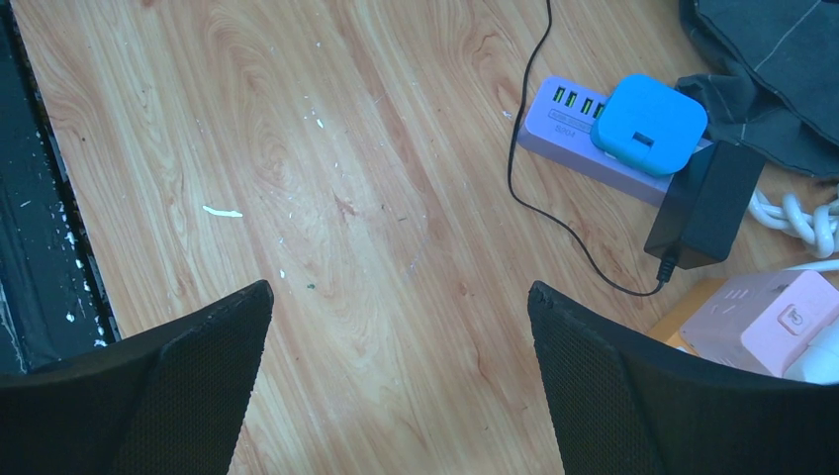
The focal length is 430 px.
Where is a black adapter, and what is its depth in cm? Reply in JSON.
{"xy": [695, 230], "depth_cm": 25.0}
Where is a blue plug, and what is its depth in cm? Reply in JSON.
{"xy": [651, 123], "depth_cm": 28.8}
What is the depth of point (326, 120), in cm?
35.0
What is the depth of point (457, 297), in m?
0.325
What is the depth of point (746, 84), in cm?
29.8
